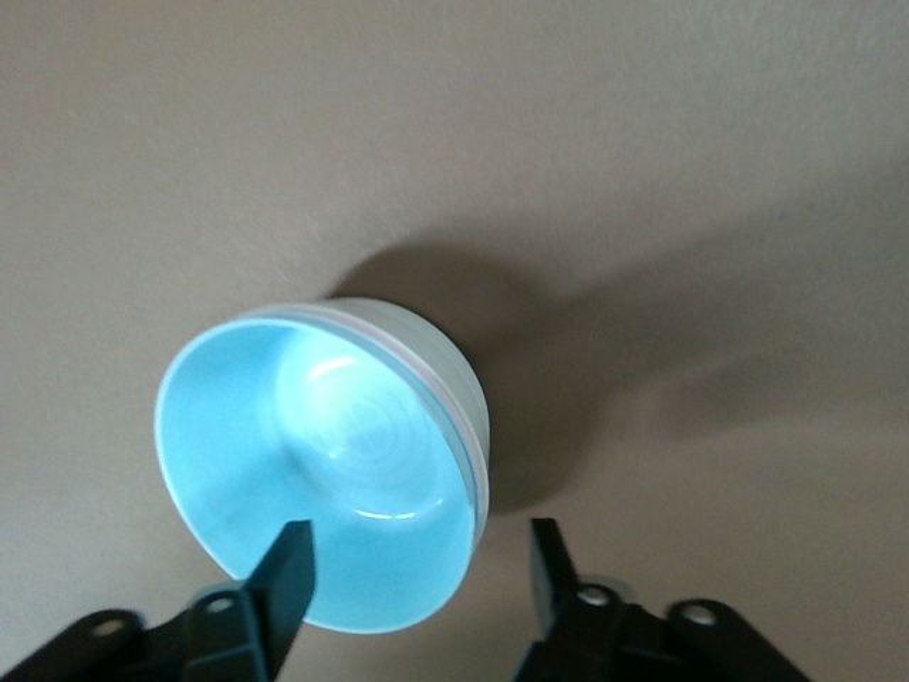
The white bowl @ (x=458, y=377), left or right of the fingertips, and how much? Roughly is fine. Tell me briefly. My estimate is 0.01 metres to the right.
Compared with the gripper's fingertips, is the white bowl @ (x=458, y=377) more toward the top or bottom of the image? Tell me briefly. The white bowl @ (x=458, y=377) is nearer the top of the image than the gripper's fingertips.
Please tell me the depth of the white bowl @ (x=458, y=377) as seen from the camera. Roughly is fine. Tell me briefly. Somewhere near 0.19 metres.
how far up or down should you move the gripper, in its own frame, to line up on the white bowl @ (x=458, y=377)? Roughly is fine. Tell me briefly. Around 0.05 metres up, I think.
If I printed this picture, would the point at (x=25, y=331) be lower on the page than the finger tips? No.
